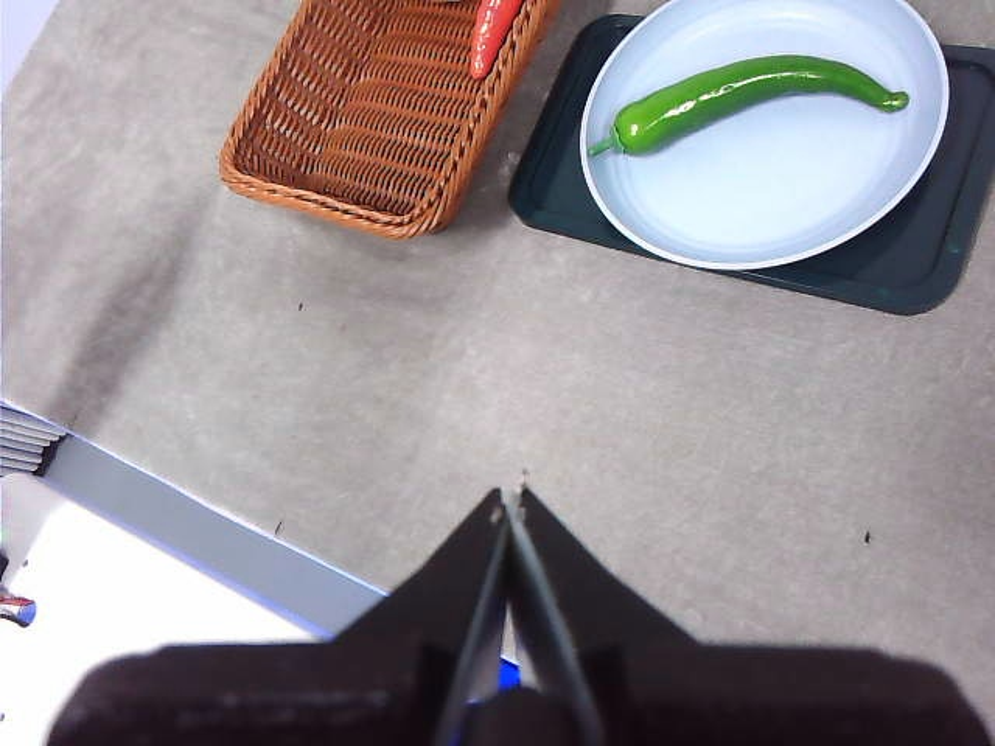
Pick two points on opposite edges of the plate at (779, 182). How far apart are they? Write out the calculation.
Actual size ~ 19.4 cm
Opposite edges: (580, 134), (941, 134)
Size in the image = 941 - 580 = 361 px
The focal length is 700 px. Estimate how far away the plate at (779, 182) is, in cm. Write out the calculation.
Distance from the camera = focal length * actual size / size in the image = 700 * 19.4 / 361 = 37.6 cm
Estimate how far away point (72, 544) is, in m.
0.512
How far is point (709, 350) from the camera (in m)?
0.398
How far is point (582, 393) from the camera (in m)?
0.417
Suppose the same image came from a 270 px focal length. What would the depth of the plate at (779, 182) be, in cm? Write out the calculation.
Distance from the camera = focal length * actual size / size in the image = 270 * 19.4 / 361 = 14.5 cm
